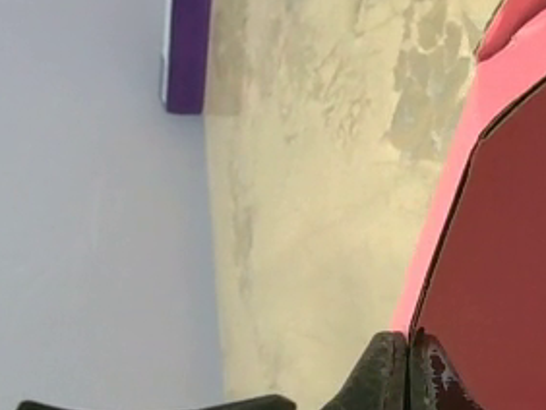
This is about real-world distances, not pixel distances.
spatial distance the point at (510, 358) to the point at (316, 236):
31.2 cm.
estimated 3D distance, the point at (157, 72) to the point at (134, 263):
22.4 cm.
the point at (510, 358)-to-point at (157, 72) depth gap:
73.2 cm.
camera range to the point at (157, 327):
82.8 cm.
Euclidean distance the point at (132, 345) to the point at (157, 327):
3.1 cm.
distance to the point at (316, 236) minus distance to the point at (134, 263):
-35.2 cm.
